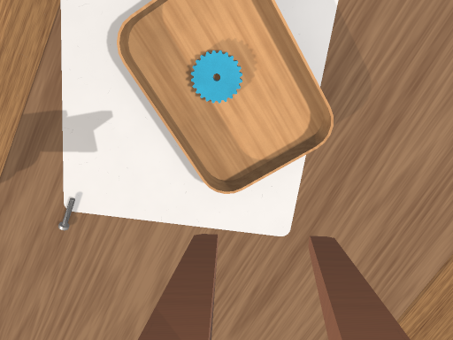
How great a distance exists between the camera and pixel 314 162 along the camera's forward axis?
41.1cm

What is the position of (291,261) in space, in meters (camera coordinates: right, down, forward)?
(0.078, 0.110, 0.452)

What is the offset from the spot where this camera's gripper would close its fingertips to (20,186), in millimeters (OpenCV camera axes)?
(-244, -6, 292)

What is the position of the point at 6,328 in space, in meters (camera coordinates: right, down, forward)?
(-0.285, 0.205, 0.489)

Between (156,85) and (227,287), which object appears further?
(227,287)

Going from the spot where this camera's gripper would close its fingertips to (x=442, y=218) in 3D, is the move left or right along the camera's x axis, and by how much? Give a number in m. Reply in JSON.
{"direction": "right", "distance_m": 0.235}

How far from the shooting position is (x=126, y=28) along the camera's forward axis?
342 millimetres

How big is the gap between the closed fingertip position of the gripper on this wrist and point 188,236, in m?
0.320

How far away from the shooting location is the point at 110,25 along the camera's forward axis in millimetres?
366

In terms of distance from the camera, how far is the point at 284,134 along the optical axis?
0.397 metres

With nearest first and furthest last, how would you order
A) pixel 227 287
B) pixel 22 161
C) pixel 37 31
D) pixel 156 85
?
1. pixel 156 85
2. pixel 22 161
3. pixel 227 287
4. pixel 37 31

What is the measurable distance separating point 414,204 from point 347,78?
16.6cm

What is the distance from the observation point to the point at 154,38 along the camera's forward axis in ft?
1.203

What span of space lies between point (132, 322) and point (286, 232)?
0.231 metres

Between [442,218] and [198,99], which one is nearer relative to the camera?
[198,99]

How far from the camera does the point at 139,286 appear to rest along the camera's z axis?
0.466 meters

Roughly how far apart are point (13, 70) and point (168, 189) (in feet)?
3.505

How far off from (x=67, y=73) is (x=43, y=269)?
9.48 inches

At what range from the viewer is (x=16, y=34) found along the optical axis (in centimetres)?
118.1

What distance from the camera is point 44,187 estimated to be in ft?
1.388

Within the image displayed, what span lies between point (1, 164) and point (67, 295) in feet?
3.451

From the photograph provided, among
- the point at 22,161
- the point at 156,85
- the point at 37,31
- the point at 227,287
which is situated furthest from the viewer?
the point at 37,31

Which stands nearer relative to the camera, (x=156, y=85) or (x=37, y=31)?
(x=156, y=85)

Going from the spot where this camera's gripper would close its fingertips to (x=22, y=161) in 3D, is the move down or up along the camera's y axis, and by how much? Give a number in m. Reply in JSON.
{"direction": "up", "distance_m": 0.034}

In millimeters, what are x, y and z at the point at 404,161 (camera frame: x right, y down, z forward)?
(194, -9, 409)

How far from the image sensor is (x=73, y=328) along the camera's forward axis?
0.488 m

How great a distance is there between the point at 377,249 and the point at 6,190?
43.3 cm
